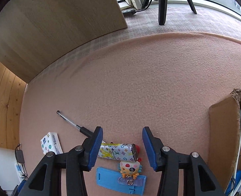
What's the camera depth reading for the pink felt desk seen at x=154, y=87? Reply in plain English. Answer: About 0.135 m.
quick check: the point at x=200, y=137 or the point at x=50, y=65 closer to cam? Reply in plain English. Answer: The point at x=200, y=137 sits closer.
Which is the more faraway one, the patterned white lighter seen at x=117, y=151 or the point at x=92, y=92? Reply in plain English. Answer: The point at x=92, y=92, it's more distant.
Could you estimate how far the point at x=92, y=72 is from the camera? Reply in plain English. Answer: It's about 0.185 m away.
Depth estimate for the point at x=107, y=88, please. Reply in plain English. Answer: About 0.162 m.
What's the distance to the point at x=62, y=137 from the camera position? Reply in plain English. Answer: 0.171 m.
